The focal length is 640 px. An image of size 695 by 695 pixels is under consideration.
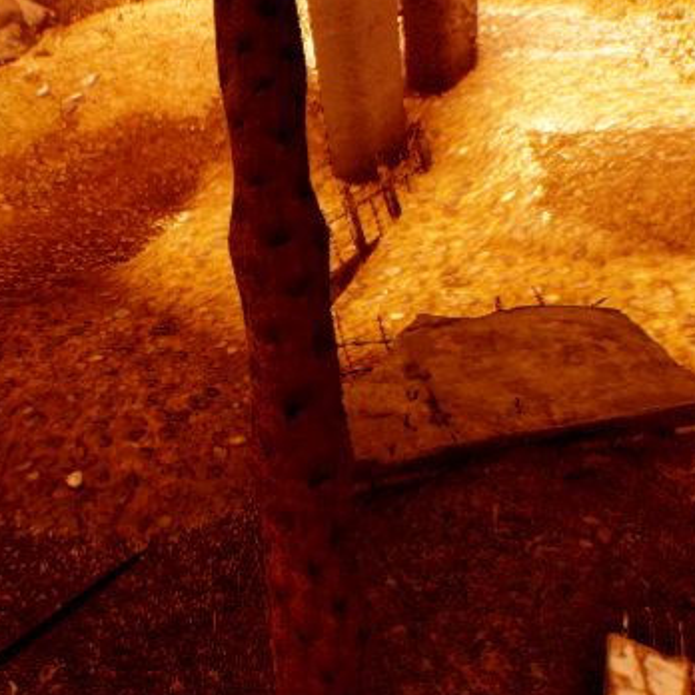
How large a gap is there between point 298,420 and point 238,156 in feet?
3.64

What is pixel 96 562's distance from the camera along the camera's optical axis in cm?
630

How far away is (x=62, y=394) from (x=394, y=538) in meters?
5.54

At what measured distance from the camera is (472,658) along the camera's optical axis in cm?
475

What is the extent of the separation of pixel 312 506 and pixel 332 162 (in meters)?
11.8

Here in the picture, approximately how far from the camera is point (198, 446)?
777 cm

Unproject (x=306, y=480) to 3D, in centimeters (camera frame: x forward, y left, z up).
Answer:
(256, 18, -52)

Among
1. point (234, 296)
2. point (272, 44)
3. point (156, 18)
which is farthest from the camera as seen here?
point (156, 18)

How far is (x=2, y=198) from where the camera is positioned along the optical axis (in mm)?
12474

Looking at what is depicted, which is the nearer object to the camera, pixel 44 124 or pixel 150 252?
pixel 150 252

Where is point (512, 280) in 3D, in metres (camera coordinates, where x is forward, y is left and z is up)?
(10.14, -2.39, 1.03)

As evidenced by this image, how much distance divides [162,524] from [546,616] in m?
3.78

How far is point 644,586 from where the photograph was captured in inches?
209

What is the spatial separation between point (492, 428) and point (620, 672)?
2406 mm

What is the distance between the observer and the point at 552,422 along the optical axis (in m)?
6.52

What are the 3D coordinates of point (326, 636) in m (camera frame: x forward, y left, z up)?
(2.63, 0.10, -1.15)

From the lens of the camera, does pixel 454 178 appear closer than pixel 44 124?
Yes

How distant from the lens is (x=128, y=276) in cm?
1201

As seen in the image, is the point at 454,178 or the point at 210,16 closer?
the point at 454,178

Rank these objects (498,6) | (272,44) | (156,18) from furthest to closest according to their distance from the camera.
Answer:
(156,18) → (498,6) → (272,44)

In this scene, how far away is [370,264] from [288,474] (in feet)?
29.2

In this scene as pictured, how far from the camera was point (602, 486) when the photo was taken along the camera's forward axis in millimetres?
6127

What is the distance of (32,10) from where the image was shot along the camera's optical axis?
18.9 meters
